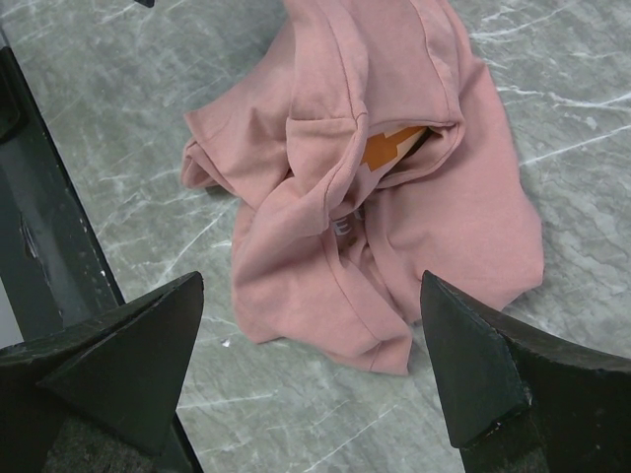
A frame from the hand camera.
1. Please report the distance between the lens and point [514, 328]. (Unit: cm) Reply in plain English.
9.0 cm or so.
2. Distance of point [176, 375] from the lens? (Unit: cm) Reply in plain English.
The depth is 12.3 cm.
3. Compute the depth of point [45, 327] in camera coordinates. (Unit: cm) Reply in plain English.
It's 37.9 cm away.
4. What's farther from the viewpoint: point [544, 392] or point [490, 414]? Reply in plain English.
It's point [490, 414].
5. Camera-to-point [219, 271] range? (Unit: cm) Reply in plain English.
The camera is 33.1 cm from point [219, 271].
6. Could you estimate how far point [482, 47] is from the camera? (Unit: cm) Reply in plain English.
28.6 cm from the camera.
7. need distance point [482, 47] to point [176, 375]
(Unit: cm) Reply in plain English.
29.7 cm
8. Next, the distance between point [45, 327] and point [219, 271]. (Unit: cm) Reply in plain English.
Straight line: 20.1 cm.
